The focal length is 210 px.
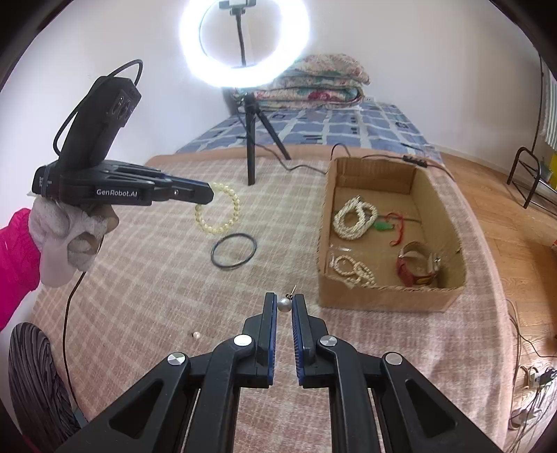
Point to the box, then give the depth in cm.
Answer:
(390,299), 18.3 cm

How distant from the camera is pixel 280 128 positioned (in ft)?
2.466

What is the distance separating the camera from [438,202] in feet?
0.813

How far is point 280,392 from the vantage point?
174 mm

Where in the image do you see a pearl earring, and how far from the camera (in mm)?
(284, 305), 118 mm

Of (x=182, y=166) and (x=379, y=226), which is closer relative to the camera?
(x=379, y=226)

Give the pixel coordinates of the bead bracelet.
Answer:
(219, 209)

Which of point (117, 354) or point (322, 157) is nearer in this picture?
point (117, 354)

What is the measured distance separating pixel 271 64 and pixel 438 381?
0.526m

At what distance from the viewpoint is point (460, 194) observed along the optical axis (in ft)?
1.203

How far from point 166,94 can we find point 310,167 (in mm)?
712

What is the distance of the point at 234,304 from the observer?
25.0 cm

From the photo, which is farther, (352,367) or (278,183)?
(278,183)

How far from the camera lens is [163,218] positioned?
400mm

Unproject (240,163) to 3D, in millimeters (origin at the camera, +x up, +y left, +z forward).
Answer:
(201, 101, 519)

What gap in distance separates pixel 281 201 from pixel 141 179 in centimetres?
27.3

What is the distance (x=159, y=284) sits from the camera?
283mm

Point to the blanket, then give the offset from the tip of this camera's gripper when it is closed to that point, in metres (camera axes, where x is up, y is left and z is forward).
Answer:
(139, 296), offset (-0.046, 0.218, 0.142)

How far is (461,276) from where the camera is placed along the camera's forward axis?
0.168m

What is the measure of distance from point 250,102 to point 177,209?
0.275m

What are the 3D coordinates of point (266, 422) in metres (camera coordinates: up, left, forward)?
(-0.173, 0.013, 0.152)
